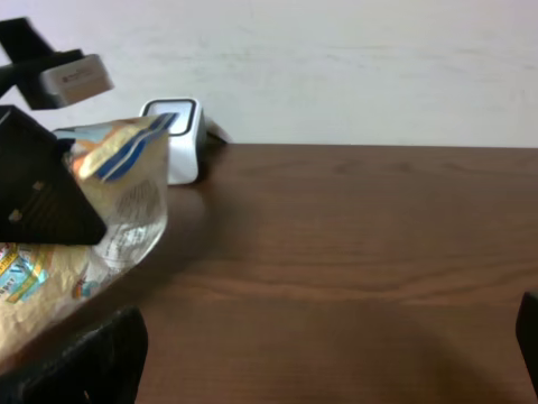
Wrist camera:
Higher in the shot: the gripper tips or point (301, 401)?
The gripper tips
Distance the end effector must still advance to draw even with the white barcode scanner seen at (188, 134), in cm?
Approximately 39.5 cm
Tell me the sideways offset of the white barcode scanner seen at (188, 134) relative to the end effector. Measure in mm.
180 mm to the left
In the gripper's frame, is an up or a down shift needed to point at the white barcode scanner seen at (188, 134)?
Down
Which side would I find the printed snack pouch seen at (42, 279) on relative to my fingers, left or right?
Left
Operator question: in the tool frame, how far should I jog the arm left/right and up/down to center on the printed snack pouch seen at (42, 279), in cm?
17.6 cm to the left; 6.6 cm down
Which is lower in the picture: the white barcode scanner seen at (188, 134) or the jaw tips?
The jaw tips
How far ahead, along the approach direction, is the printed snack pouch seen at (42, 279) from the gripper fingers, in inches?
Approximately 4.3 in
